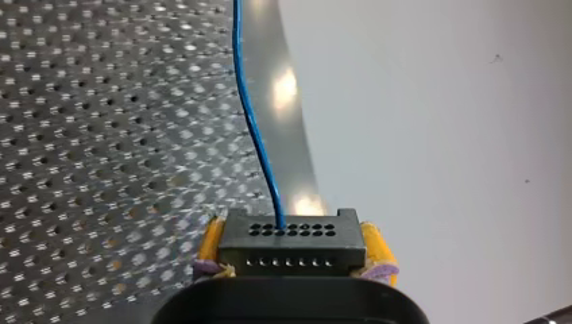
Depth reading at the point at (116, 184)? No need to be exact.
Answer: ~354mm.
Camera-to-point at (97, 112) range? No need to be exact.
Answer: ~357mm.
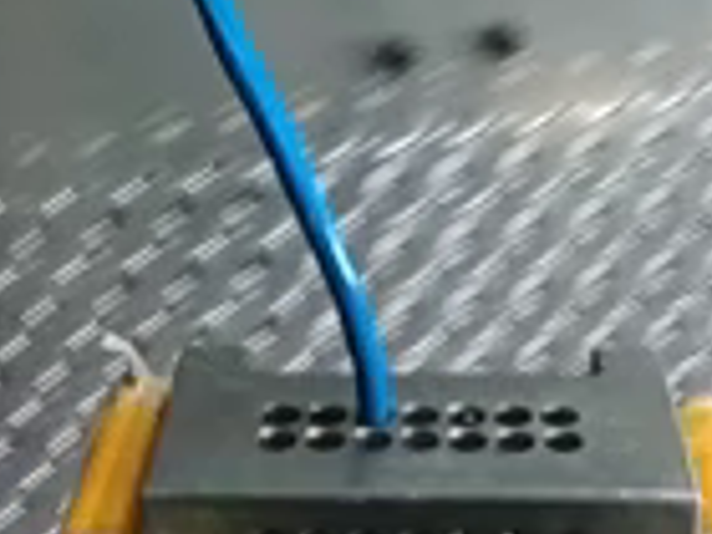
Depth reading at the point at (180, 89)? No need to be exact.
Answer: ~404mm.
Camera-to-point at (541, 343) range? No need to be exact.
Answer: ~437mm.
